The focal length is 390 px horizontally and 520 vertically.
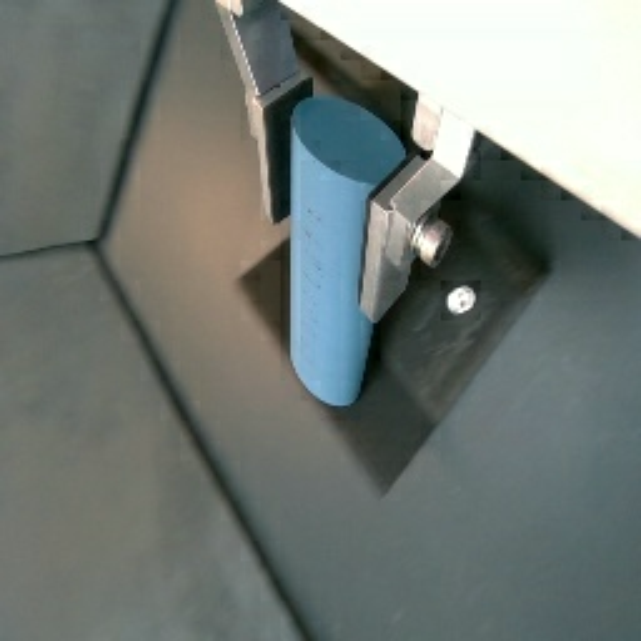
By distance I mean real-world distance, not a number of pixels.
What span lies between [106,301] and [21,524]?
0.143m

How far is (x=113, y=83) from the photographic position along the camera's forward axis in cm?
30.6

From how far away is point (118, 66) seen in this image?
0.302 m

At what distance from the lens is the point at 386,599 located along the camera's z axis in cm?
23.3

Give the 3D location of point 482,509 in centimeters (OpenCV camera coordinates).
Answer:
(8.6, 7.3, 19.9)

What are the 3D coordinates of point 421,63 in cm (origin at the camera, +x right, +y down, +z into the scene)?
(2.0, -3.6, 7.3)

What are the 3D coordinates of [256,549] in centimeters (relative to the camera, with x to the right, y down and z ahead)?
(-4.1, 12.4, 28.0)

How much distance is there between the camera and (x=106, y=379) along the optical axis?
1.056 ft

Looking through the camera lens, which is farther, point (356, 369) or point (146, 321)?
point (146, 321)

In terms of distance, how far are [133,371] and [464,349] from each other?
0.261m

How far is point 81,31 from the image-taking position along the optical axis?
0.290 meters

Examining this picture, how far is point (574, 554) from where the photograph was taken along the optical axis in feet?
0.584

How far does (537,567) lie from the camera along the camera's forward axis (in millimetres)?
187

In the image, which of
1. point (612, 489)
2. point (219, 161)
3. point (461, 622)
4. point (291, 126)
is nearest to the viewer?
point (291, 126)

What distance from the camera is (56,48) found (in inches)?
11.59

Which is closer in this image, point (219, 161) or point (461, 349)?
point (461, 349)

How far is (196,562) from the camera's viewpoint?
0.273 m

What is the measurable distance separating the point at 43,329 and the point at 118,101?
0.530ft

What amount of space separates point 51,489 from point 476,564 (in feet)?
0.972

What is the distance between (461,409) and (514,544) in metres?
0.055

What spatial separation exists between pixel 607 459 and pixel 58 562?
13.24 inches

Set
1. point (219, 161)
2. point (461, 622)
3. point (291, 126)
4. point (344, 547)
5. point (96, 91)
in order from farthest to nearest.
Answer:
point (96, 91), point (219, 161), point (344, 547), point (461, 622), point (291, 126)
